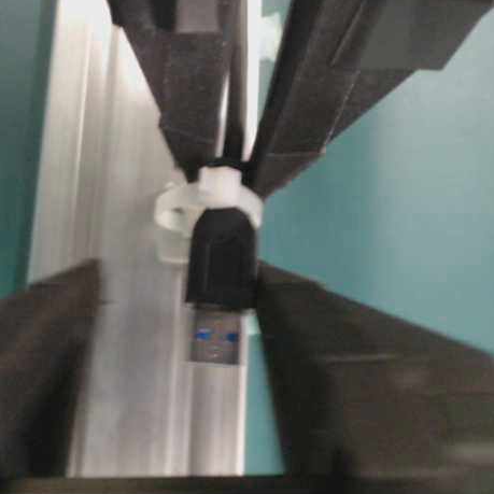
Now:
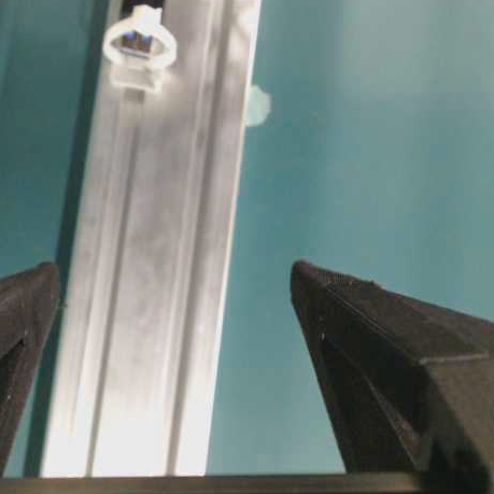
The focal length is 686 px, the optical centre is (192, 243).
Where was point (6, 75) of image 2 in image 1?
out of view
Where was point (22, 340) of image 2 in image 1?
on the gripper
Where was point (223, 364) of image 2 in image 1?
out of view
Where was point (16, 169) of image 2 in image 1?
out of view
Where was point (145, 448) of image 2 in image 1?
out of view
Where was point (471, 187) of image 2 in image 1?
out of view
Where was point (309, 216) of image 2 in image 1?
out of view
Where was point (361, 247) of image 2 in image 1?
out of view
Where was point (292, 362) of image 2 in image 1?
out of view
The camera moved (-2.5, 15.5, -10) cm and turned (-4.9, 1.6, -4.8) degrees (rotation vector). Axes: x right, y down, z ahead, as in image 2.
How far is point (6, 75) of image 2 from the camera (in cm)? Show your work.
In image 1: out of view, so can't triangulate
Depth by eye: about 29.1 cm
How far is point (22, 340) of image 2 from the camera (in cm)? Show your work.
In image 1: it moves with the camera, so can't triangulate
Depth by eye: about 13.2 cm
